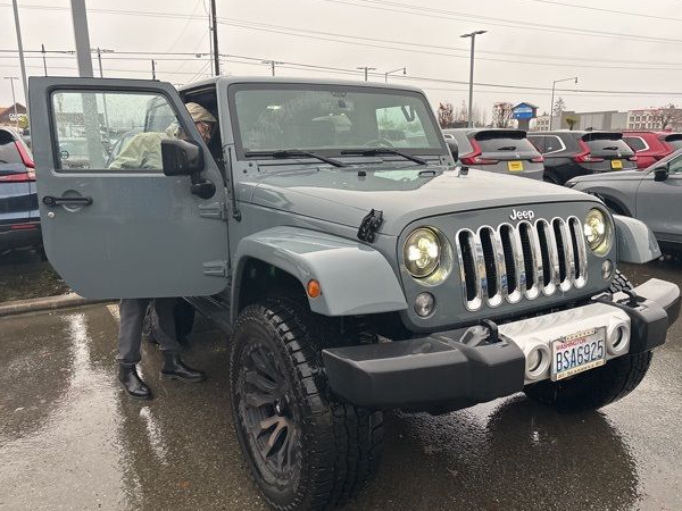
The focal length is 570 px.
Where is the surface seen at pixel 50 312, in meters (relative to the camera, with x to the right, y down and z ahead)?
(-2.79, 0.55, 5.42)

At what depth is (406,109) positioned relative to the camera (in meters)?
3.89

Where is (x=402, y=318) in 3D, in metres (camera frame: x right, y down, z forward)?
(0.24, 0.25, 2.22)

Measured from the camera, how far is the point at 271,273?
2.76 metres

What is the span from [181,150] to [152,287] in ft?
2.63

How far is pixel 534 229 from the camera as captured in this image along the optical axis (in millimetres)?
2442

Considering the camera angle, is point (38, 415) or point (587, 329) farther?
point (38, 415)

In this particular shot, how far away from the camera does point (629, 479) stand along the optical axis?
107 inches

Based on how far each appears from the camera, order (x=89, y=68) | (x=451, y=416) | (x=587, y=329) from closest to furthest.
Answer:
(x=587, y=329) → (x=451, y=416) → (x=89, y=68)

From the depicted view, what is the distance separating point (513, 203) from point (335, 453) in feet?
4.14

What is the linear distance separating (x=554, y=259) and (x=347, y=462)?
123 cm

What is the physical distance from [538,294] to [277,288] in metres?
1.19

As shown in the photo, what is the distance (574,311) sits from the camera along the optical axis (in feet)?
7.92

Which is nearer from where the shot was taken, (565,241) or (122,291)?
(565,241)

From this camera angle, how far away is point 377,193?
2.54 metres

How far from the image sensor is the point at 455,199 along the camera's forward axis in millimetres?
2383

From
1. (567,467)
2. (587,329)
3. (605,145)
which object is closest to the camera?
(587,329)

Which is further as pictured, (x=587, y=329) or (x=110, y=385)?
(x=110, y=385)

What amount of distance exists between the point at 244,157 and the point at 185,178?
35cm

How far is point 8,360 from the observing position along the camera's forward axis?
4310 millimetres

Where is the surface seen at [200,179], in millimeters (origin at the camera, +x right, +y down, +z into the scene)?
(-767, -413, 3101)

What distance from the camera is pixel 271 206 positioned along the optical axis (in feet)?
9.24

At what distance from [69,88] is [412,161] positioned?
2004 mm
